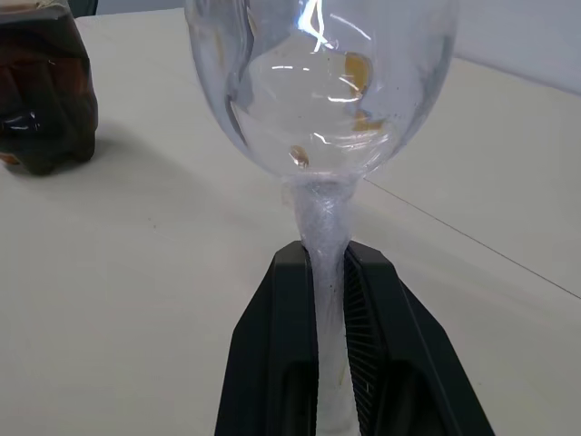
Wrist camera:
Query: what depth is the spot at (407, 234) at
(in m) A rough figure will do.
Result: 0.22 m
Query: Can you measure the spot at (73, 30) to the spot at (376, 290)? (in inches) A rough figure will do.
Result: 10 in
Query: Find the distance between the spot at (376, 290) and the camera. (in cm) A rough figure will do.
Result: 7 cm
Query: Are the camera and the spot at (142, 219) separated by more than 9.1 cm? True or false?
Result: true
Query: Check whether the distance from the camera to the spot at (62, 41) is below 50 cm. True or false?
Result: true
